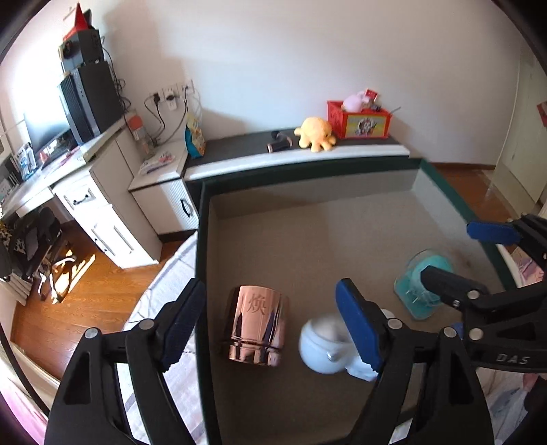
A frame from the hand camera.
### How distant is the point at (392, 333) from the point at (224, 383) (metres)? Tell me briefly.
Somewhere around 0.114 metres.

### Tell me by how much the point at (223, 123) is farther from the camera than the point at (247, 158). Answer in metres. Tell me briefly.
0.142 metres behind.

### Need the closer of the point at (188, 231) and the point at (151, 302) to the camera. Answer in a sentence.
The nearer one is the point at (151, 302).

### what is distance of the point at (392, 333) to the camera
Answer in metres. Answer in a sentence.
The depth is 0.063 metres.

